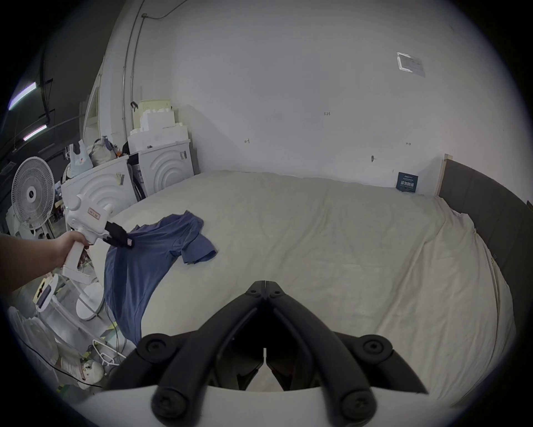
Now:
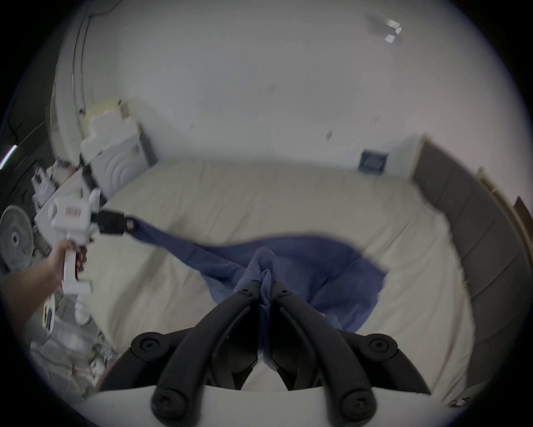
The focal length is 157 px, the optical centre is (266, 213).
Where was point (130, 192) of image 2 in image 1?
[177, 192]
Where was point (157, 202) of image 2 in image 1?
[220, 200]
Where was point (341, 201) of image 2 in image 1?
[392, 207]
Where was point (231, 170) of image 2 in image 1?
[292, 183]
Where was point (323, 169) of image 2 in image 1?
[368, 187]
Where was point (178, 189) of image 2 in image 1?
[242, 192]
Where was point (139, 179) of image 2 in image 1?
[186, 182]
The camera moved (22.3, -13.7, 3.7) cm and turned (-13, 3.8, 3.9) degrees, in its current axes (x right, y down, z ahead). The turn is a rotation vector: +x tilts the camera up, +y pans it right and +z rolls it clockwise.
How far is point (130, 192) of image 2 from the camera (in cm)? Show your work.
Same point in image 1: (177, 192)
Lens distortion: too large to triangulate
Depth: about 68.8 cm
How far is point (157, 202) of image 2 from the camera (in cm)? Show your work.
Same point in image 1: (220, 200)
Lens distortion: too large to triangulate
Depth: about 57.8 cm
